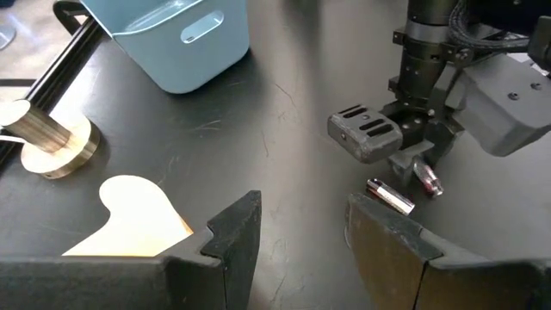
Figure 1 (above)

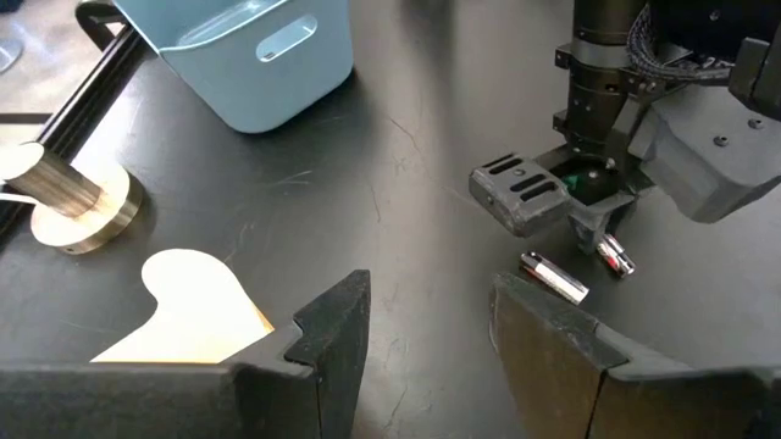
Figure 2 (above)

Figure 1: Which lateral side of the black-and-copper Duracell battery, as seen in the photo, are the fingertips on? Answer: Left
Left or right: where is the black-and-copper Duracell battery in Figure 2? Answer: Right
